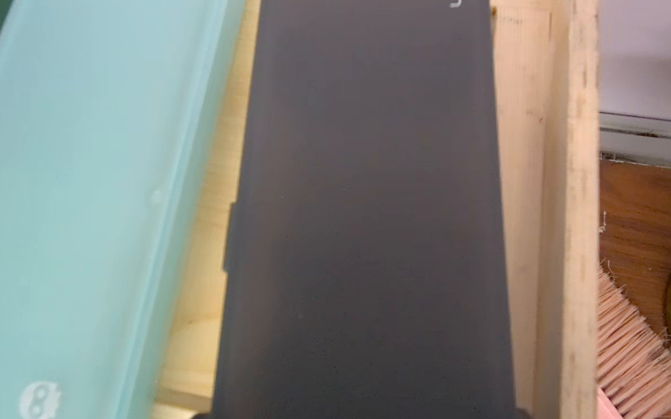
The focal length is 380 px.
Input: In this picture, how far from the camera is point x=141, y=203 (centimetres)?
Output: 11.5 cm
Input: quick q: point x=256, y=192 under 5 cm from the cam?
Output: nope
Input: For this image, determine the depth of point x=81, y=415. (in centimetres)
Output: 9.7 cm
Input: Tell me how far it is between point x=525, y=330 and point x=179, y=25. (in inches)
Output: 5.8 in
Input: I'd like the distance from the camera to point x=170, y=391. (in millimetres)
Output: 115 mm
